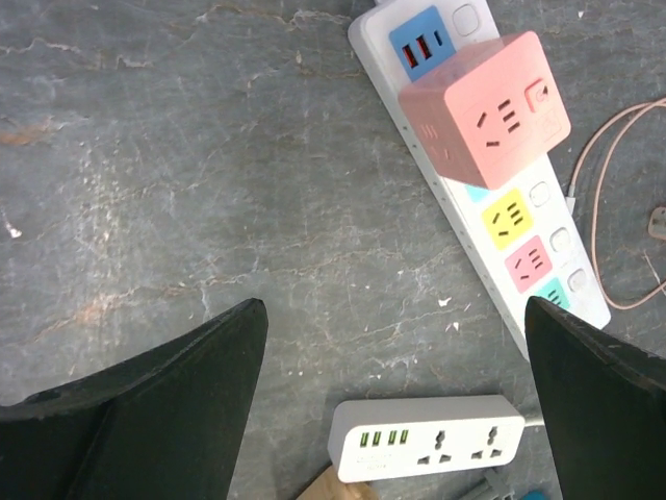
<question>Comparing closeness to the camera, which of these claims is accurate: the white power strip seen at (400, 438) is nearer or the pink charger seen at (482, 106) is nearer?</question>
<answer>the pink charger is nearer</answer>
<question>Which side edge, left or right, could the pink charger seen at (482, 106) reach with the shorter sideways trip?</question>
<answer>right</answer>
<question>Of the pink charger seen at (482, 106) and the white power strip seen at (400, 438), is the pink charger seen at (482, 106) the one that isn't nearer the camera?</question>
<answer>no</answer>
